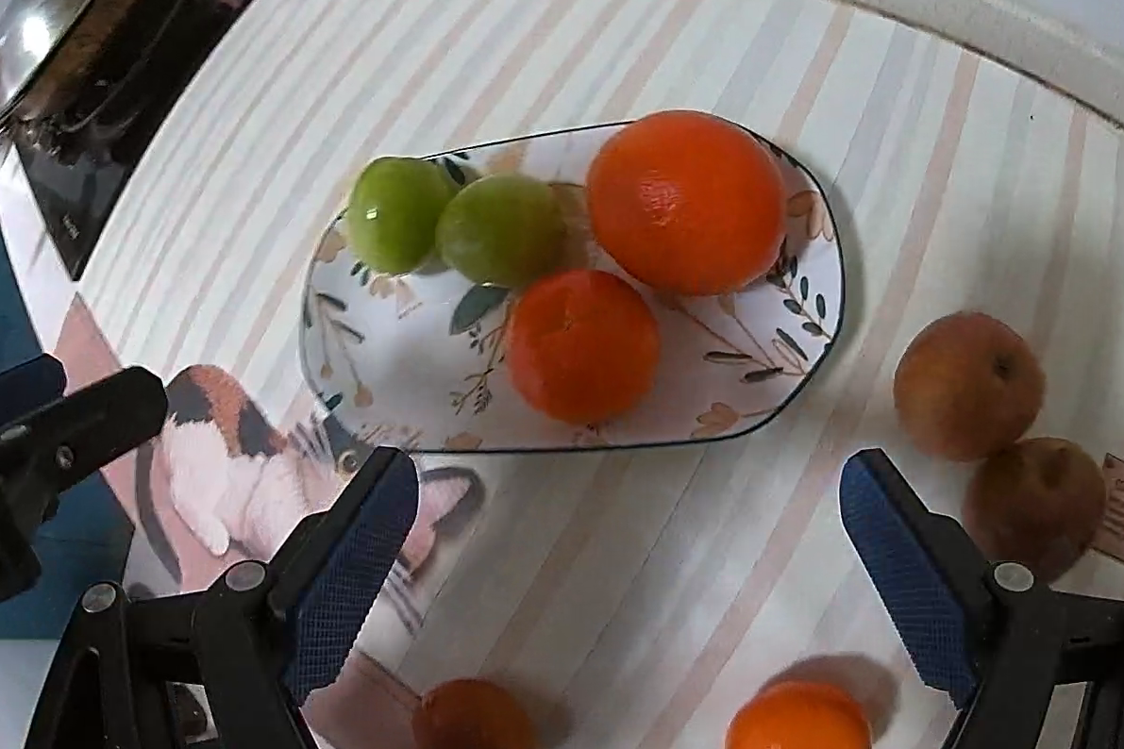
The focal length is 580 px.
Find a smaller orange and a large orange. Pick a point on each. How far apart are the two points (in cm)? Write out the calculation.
Smaller orange: pixel (581, 344), depth ~ 22.7 cm
Large orange: pixel (685, 203), depth ~ 21.7 cm
Offset across the image ~ 6.7 cm
Depth offset = 22.7 - 21.7 = 1.0 cm
Straight-line distance = sqrt(offset across the image**2 + depth offset**2) = sqrt(6.7**2 + 1.0**2) = 6.8 cm
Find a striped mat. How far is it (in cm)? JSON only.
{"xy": [537, 33], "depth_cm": 36.1}
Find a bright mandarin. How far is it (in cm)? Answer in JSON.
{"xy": [798, 745], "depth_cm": 17.1}
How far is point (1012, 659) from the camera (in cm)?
5.2
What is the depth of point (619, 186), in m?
0.225
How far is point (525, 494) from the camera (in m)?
0.268
